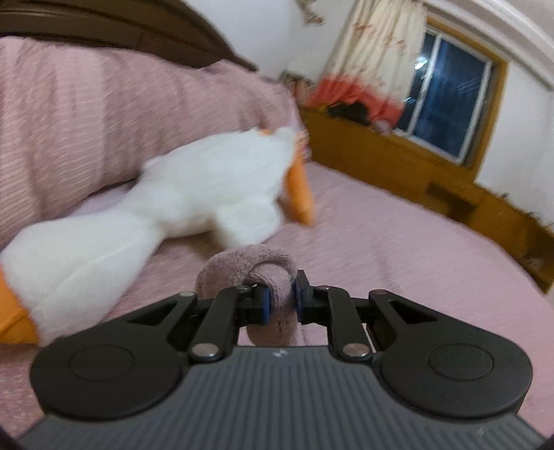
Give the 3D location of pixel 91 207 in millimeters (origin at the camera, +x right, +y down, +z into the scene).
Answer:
(-343, -17, 381)

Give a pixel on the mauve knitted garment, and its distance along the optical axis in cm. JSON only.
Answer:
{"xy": [255, 273], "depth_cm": 12.4}

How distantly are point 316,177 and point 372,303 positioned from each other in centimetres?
127.6

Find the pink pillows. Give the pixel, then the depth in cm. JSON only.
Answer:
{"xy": [104, 104], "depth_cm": 35.3}

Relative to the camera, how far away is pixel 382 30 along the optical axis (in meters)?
2.01

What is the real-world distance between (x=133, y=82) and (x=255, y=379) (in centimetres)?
54.3

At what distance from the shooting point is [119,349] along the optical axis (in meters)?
0.05

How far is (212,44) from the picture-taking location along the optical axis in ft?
3.77

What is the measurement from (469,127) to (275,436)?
11.365ft

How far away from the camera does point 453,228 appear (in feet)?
4.62

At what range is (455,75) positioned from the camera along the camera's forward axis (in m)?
2.19

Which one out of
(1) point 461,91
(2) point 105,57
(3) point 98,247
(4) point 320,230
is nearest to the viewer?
(3) point 98,247

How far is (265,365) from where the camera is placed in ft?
0.18

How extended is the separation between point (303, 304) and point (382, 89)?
9.096 feet

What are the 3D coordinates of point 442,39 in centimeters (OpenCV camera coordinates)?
(193.5, -209.5, 204.0)

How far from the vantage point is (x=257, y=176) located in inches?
22.04

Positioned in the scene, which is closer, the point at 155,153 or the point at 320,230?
the point at 155,153

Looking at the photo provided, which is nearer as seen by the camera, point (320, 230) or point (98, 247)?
point (98, 247)

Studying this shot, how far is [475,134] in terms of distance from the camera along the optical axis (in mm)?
2340
